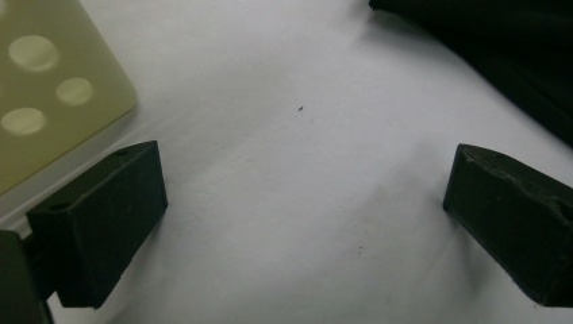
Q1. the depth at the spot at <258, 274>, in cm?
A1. ~8.8 centimeters.

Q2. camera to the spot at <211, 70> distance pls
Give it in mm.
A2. ~117 millimeters.

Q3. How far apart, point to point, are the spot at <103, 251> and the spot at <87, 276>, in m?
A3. ~0.006 meters.

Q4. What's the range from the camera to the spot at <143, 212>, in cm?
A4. ~7.6 centimeters.

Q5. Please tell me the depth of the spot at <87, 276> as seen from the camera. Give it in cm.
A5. ~5.8 centimeters.

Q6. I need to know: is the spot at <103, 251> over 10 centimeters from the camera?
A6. No.

